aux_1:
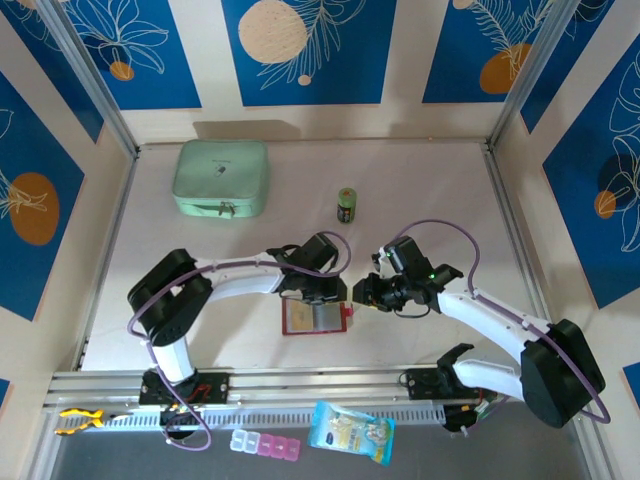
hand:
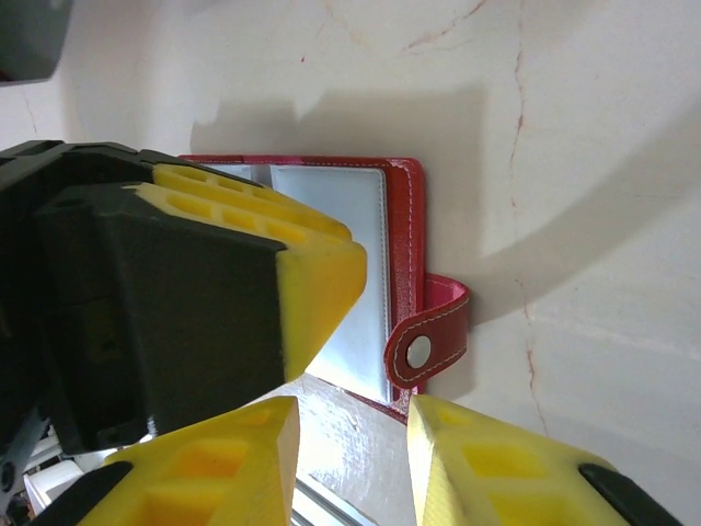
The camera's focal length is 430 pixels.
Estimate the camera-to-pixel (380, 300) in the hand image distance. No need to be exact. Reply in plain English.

16 cm from the camera.

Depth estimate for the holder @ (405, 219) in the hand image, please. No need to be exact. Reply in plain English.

Somewhere near 15 cm.

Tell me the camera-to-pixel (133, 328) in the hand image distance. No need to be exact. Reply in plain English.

That's 9 cm.

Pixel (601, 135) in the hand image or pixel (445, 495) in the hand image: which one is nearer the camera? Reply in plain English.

Pretty sure it's pixel (445, 495) in the hand image.

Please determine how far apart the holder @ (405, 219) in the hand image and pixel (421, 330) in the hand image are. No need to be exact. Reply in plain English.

Just about 4 cm.

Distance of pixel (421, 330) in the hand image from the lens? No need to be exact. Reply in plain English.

It's roughly 13 cm from the lens.

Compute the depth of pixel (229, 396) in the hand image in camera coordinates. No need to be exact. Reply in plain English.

I'd say 10 cm.

